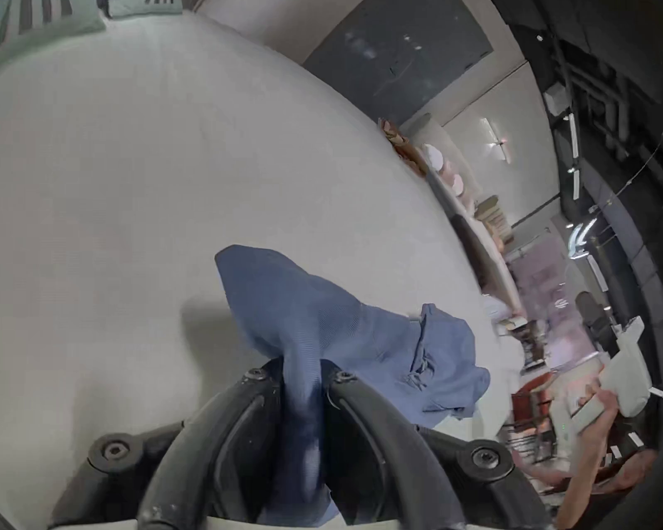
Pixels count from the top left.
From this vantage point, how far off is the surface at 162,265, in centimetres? Around 12.8 cm
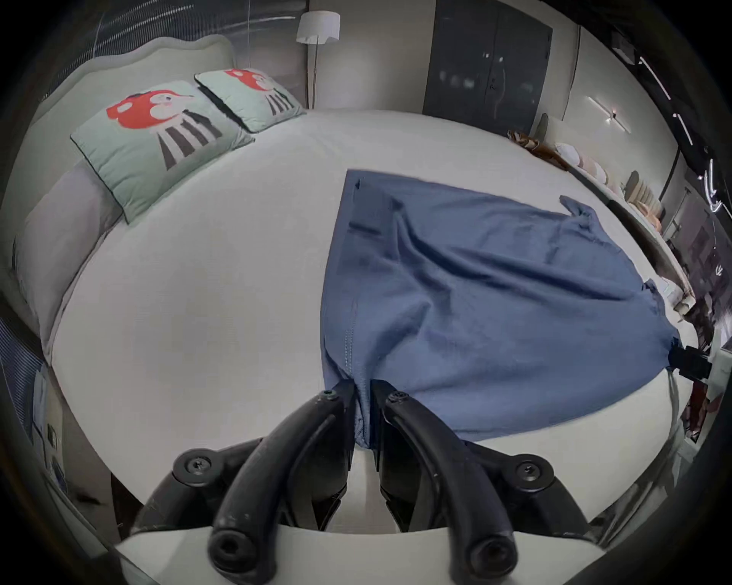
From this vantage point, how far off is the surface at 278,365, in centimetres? Around 14.2 cm
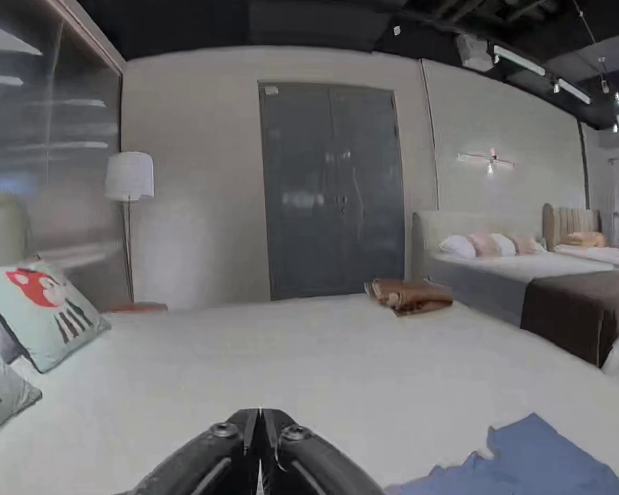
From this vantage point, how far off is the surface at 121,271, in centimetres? Around 231.7 cm
